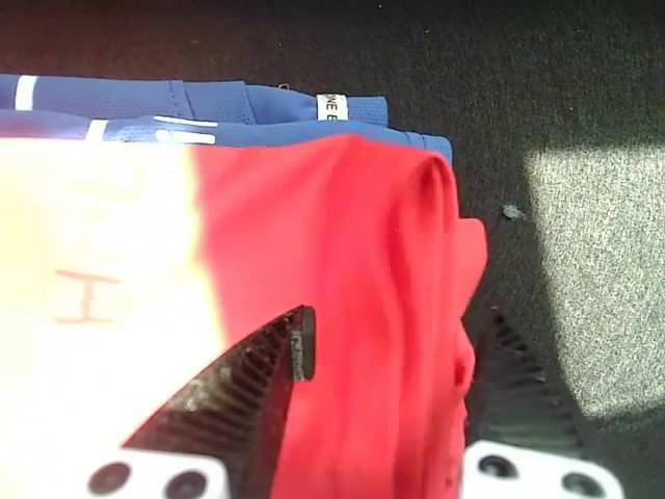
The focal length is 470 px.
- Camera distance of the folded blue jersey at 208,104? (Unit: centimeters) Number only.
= 16.7
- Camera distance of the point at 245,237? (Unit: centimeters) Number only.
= 14.2
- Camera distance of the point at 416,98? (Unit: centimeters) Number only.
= 20.0
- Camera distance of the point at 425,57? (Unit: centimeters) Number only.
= 20.3
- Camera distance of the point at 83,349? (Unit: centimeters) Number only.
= 13.0
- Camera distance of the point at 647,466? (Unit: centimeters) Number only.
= 20.6
